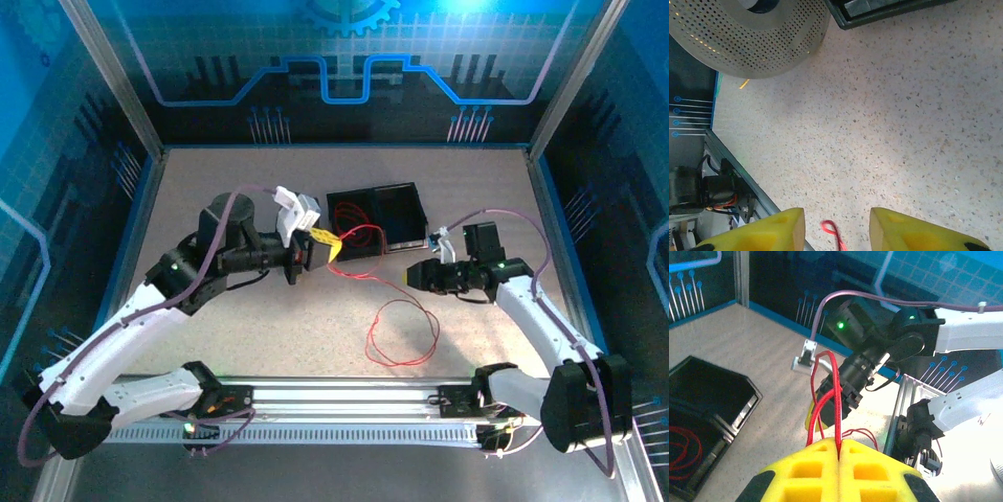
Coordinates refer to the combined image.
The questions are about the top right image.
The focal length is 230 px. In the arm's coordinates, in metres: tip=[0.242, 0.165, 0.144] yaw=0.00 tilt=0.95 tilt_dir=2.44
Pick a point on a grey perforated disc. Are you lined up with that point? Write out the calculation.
Grey perforated disc: pixel (743, 34)
Spot straight below the gripper: (961, 185)
Gap right in the picture ≈ -0.173 m
Gap up in the picture ≈ 0.156 m
Picture right, in the arm's axes = (cos(yaw), sin(yaw)) = (cos(0.00), sin(0.00)) = (1.000, 0.000)
Picture up, in the arm's axes = (-sin(yaw), cos(yaw)) = (0.000, 1.000)
Move = gap right × picture right + gap up × picture up = -0.173 × (1.000, 0.000) + 0.156 × (0.000, 1.000) = (-0.173, 0.156) m
New position = tip + move = (0.242, 0.165) + (-0.173, 0.156) = (0.069, 0.321) m
Length of the move = √((-0.173)² + 0.156²) = 0.233 m
Lined up (within 0.02 m)? 0.233 ≥ 0.02, so no
